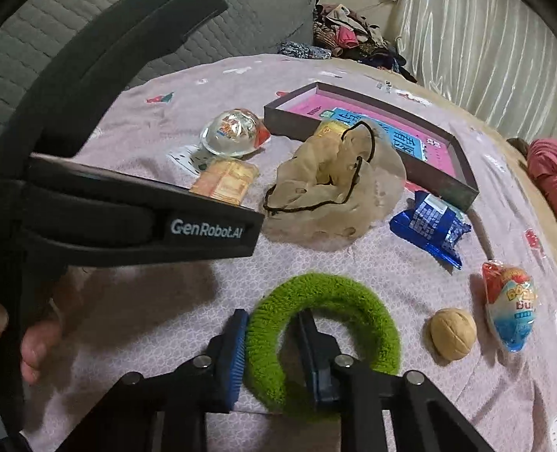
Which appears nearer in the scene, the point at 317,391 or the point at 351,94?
the point at 317,391

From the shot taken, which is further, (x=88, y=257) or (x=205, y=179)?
(x=205, y=179)

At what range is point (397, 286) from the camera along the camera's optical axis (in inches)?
5.42

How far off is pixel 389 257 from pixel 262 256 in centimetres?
8.9

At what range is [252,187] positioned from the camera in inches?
7.92

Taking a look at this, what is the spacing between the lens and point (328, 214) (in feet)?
0.469

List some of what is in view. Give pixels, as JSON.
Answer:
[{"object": "green ring", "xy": [327, 333]}]

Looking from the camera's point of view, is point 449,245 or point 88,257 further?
point 449,245

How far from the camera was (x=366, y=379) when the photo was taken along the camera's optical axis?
0.062 metres

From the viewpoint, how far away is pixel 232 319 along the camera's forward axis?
0.103 metres

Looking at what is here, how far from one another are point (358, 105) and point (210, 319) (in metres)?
0.474

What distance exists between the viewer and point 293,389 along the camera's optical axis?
83 millimetres

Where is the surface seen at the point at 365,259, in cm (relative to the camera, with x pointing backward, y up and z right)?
(-15.1, -2.1, 5.8)

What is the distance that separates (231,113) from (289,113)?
10.2 centimetres

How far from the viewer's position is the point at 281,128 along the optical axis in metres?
0.299

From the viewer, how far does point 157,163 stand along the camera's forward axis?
216 mm

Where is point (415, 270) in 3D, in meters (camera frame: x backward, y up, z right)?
(-0.149, -0.029, 0.099)

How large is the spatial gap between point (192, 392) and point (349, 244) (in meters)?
0.133
